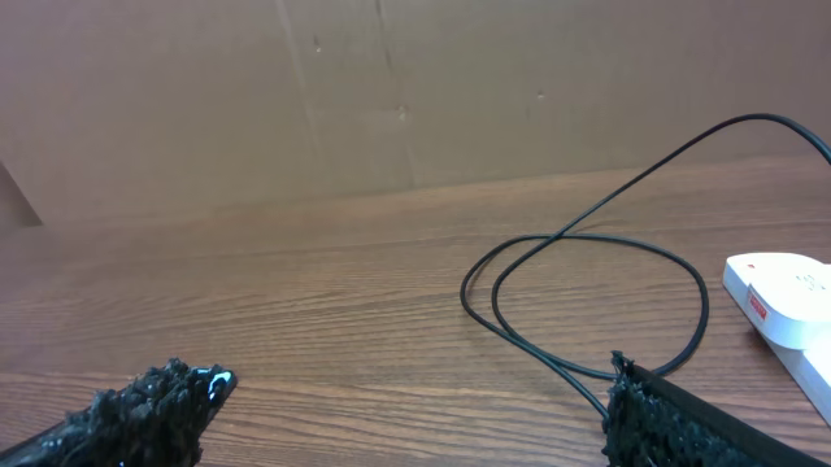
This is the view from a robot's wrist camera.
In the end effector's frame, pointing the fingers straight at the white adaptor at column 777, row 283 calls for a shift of 0.235 meters to the right and 0.071 meters down.
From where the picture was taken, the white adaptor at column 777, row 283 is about 0.269 meters away.
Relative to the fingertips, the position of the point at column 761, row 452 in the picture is lower.
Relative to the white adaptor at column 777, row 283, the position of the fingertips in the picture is lower.
